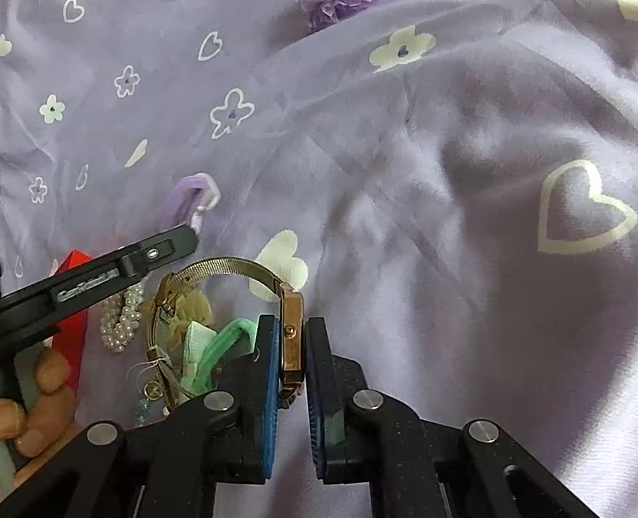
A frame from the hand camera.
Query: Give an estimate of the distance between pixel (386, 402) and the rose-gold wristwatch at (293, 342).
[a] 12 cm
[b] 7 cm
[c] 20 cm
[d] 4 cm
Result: d
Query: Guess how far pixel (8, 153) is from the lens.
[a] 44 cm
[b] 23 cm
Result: a
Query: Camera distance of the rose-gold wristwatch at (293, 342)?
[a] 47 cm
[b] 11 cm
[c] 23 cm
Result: b
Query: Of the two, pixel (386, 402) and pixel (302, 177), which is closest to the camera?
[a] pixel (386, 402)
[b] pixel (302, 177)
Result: a
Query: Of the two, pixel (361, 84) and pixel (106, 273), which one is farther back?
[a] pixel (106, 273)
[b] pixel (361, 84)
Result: b
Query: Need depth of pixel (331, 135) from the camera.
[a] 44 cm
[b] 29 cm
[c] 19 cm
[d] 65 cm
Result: c
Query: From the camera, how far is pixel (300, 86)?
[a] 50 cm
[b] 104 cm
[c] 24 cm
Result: c
